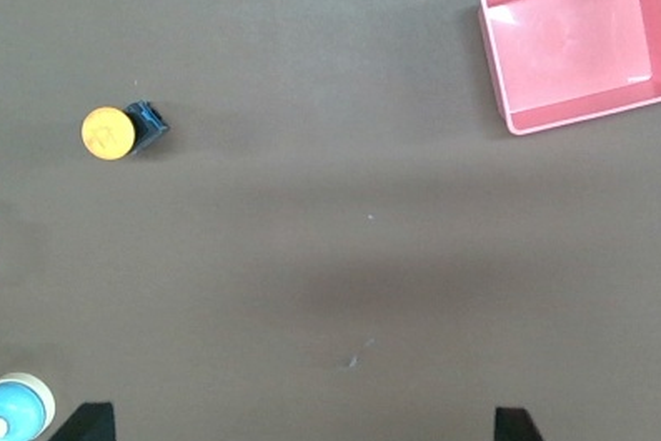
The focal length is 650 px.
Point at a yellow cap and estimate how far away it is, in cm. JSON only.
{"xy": [107, 127], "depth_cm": 47.3}
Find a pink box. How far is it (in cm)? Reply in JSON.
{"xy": [591, 37], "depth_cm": 52.2}
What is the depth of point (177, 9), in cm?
53.3
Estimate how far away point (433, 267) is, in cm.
56.2
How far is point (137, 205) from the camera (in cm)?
56.2
